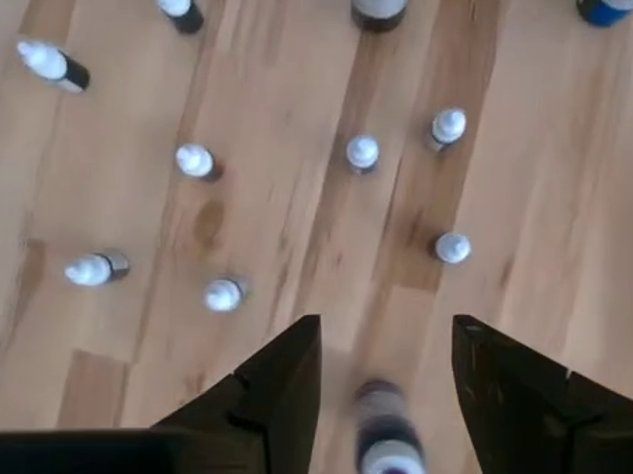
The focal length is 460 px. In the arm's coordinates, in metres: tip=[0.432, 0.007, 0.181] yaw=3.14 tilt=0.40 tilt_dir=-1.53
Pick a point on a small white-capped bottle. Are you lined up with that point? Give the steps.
Small white-capped bottle: pixel (363, 149)
Spot straight below the gripper: (369, 294)
Offset right in the image ~ -0.005 m
Offset up in the image ~ 0.081 m
Image right, in the arm's axes = (cos(yaw), sin(yaw)) = (cos(3.14), sin(3.14)) = (-1.000, 0.002)
Image up, in the arm's axes = (-sin(yaw), cos(yaw)) = (-0.002, -1.000)
Move = offset right * image right + offset up * image up = -0.005 * (-1.000, 0.002) + 0.081 * (-0.002, -1.000) = (0.005, -0.081) m
New position = tip + move = (0.432, 0.007) + (0.005, -0.081) = (0.437, -0.074) m
Length of the move = sqrt(0.005**2 + (-0.081)**2) = 0.081 m
Lined up (within 0.02 m)? 0.081 >= 0.02, so no
